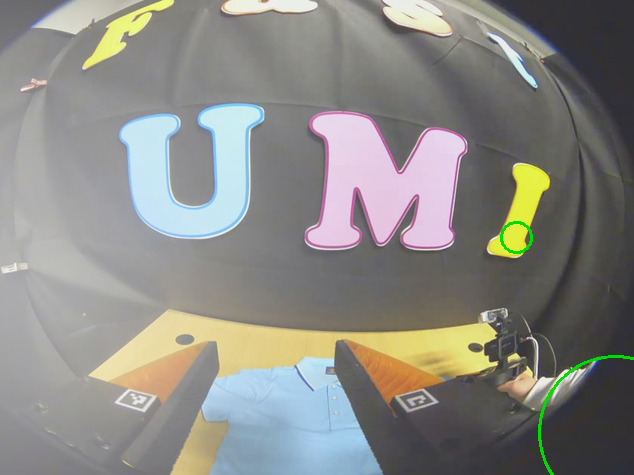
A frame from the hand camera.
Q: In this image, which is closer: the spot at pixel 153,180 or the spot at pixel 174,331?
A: the spot at pixel 153,180
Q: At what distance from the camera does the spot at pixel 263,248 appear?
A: 19.8 inches
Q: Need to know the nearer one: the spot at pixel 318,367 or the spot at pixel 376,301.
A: the spot at pixel 318,367
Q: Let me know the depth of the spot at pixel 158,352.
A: 18.0 inches
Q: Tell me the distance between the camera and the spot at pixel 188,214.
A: 17.8 inches
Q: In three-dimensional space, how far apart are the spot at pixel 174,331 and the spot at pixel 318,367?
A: 16.5 inches
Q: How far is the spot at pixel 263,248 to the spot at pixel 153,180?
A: 11.5 inches
